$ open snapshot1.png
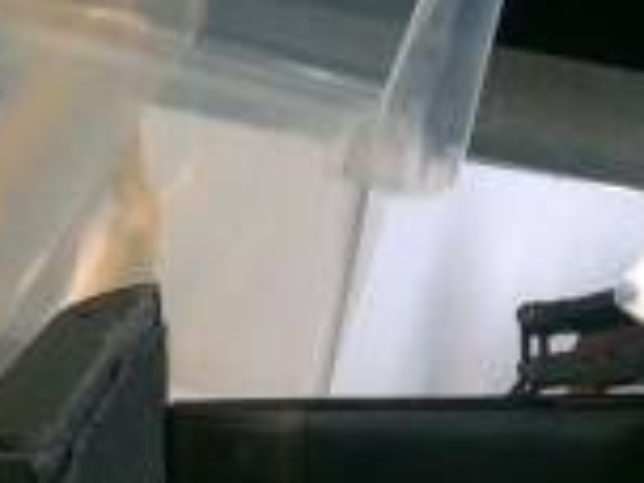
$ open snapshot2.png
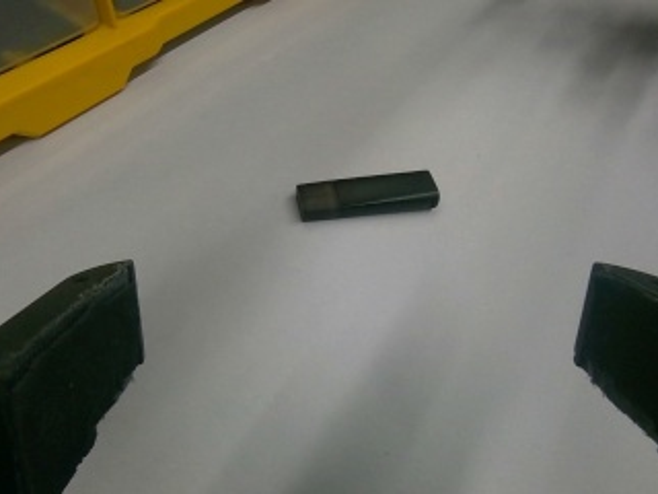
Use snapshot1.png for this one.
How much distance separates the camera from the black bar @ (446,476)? 8.0 centimetres
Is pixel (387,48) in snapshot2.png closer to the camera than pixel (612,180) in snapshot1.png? yes
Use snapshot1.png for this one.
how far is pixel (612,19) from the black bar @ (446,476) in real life 152.2 centimetres
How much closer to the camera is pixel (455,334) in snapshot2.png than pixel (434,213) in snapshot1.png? 36.3 centimetres
